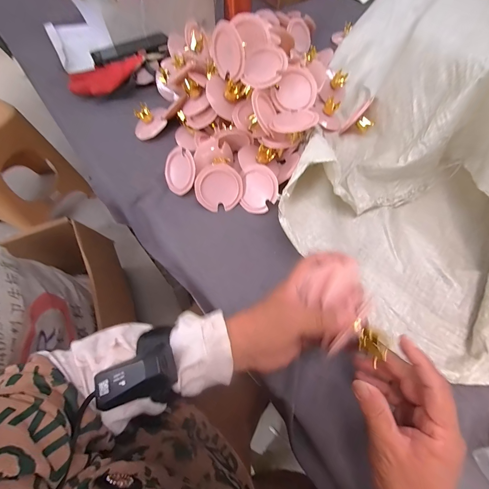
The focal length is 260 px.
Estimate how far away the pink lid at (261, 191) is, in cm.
43.3
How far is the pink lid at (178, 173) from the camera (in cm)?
44.6
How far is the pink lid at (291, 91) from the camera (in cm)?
44.2
